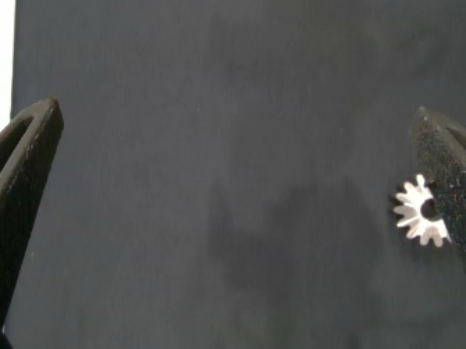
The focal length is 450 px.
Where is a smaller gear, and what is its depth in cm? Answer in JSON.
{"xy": [426, 228], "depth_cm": 32.0}
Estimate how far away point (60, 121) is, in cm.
12.0
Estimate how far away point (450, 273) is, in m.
0.335
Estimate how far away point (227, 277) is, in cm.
37.5
